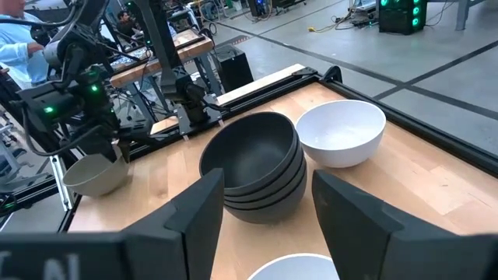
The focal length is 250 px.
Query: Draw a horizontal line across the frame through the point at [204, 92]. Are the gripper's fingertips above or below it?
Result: below
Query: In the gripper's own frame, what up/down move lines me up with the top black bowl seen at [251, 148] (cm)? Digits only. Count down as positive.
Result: +11.3
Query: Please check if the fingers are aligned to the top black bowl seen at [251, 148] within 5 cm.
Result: no
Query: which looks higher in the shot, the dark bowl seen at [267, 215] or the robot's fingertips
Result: the robot's fingertips
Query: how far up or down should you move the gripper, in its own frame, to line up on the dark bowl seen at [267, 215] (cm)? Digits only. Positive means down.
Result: +16.0
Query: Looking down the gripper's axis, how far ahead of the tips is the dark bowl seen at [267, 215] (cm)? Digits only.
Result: 18.5
